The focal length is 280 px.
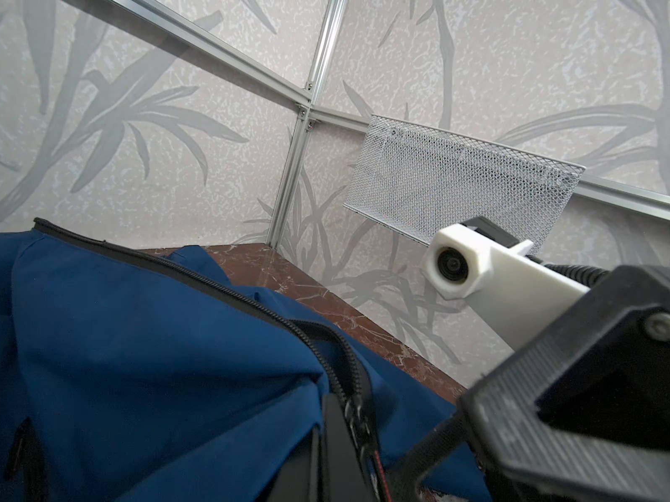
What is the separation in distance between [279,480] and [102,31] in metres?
0.61

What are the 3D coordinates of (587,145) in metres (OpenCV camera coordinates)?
(0.407, -0.160, 0.477)

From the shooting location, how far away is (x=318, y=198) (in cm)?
78.1

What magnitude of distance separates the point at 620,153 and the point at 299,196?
0.65 meters

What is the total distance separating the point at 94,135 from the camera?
45.2 centimetres

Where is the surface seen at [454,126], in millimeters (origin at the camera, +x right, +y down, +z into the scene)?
(241, -237, 585)

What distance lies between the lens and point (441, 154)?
57.2cm

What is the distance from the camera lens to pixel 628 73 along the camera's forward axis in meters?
0.45

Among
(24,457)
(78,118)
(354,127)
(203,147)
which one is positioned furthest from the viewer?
(354,127)

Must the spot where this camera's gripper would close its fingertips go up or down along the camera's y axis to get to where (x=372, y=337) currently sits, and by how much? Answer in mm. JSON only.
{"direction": "down", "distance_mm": 109}

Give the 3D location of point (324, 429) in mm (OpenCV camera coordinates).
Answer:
(-3, 45, 76)

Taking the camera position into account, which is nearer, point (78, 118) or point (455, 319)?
point (78, 118)

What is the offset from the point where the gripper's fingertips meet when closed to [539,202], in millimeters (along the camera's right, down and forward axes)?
(341, -125, 385)

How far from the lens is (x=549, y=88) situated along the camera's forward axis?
498mm

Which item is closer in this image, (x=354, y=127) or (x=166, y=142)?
(x=166, y=142)

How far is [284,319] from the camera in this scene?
0.429ft

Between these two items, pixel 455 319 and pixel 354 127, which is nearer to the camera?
pixel 455 319

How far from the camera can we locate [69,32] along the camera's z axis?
384 millimetres

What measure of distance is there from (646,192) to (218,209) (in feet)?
2.58

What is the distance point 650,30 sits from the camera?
432mm

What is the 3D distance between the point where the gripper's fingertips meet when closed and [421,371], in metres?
0.48

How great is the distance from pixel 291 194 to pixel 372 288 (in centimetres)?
35.3

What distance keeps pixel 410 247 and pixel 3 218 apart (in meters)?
0.72

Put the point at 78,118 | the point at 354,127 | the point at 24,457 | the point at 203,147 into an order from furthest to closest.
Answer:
the point at 354,127 → the point at 203,147 → the point at 78,118 → the point at 24,457

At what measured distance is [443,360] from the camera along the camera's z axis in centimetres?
62.0

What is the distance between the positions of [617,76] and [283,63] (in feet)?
2.03

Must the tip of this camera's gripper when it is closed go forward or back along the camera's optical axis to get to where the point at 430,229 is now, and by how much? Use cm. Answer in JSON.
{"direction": "forward", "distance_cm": 49.8}
